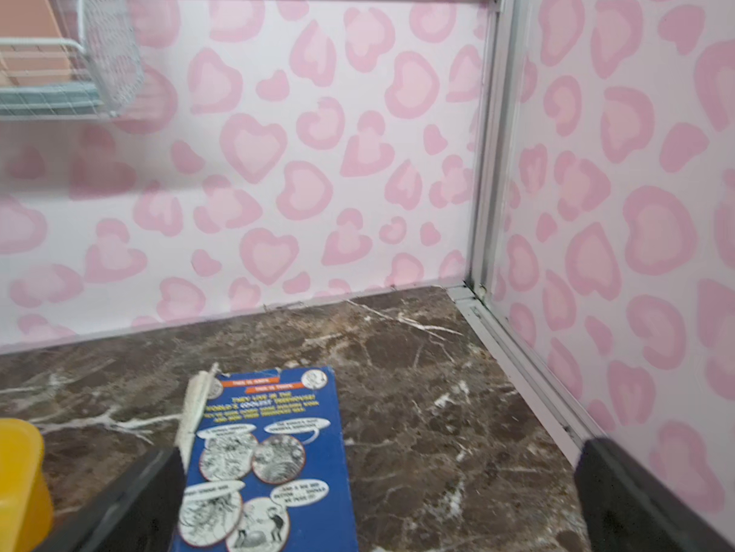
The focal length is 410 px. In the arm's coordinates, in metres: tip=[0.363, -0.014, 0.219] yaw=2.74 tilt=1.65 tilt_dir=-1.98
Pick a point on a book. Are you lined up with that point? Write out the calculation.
Book: pixel (261, 469)
Where the gripper would land, going straight down: below the image
Error right in the image ~ -0.084 m
Error up in the image ~ 0.142 m
Image right, in the arm's axes = (cos(yaw), sin(yaw)) = (cos(2.74), sin(2.74)) = (-0.920, 0.391)
Image up, in the arm's axes = (-sin(yaw), cos(yaw)) = (-0.391, -0.920)
Move = error right * image right + error up * image up = -0.084 * (-0.920, 0.391) + 0.142 * (-0.391, -0.920) = (0.022, -0.163) m
Target = tip + move = (0.363, -0.014) + (0.022, -0.163) = (0.385, -0.177) m
Distance to move = sqrt(0.022**2 + (-0.163)**2) = 0.164 m
Lined up (within 0.02 m)? 0.164 >= 0.02, so no
